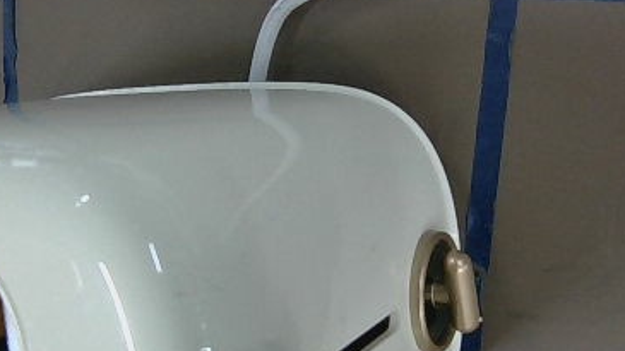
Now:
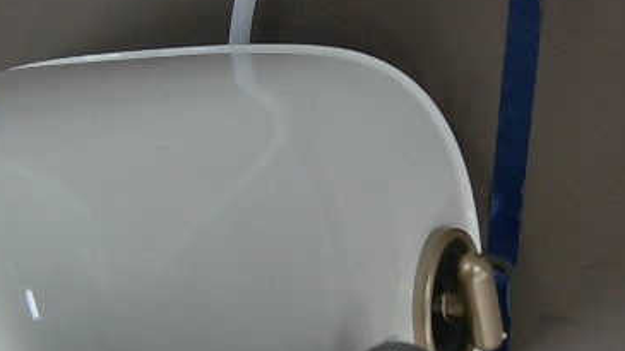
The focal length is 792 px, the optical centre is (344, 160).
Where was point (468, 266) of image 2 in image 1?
[453, 260]
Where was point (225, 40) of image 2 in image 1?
[247, 77]
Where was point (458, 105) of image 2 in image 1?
[441, 136]
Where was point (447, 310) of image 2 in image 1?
[435, 298]
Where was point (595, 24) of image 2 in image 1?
[553, 73]
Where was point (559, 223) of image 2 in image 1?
[523, 234]
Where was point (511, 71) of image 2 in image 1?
[485, 109]
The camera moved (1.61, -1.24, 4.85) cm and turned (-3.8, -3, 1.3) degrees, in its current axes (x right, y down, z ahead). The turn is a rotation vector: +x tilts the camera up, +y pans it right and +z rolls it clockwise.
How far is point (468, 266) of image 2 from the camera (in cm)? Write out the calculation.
In image 1: (453, 260)
Lens distortion: small
Corrected for the turn = (453, 260) rotated by (3.8, 3, -1.3) degrees = (496, 205)
Disparity in y = 205 - 266 = -61 px
Pixels from centre = 205 - 160 = 45 px
Depth = (focal length × move down - pixels from centre × move ahead) / disparity = (792 × (-1.24) - 45 × 4.85) / (-61) = (-982.08 - 218.25) / (-61) = -1200.33 / (-61) = 19.7 cm
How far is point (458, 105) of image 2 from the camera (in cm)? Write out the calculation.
In image 1: (441, 136)
Lens distortion: small
Corrected for the turn = (441, 136) rotated by (3.8, 3, -1.3) degrees = (483, 80)
Disparity in x = 483 - 458 = 25 px
Pixels from centre = 483 - 344 = 139 px
Depth = (focal length × move right - pixels from centre × move ahead) / disparity = (792 × 1.61 - 139 × 4.85) / 25 = (1275.12 - 674.15) / 25 = 600.97 / 25 = 24.0 cm
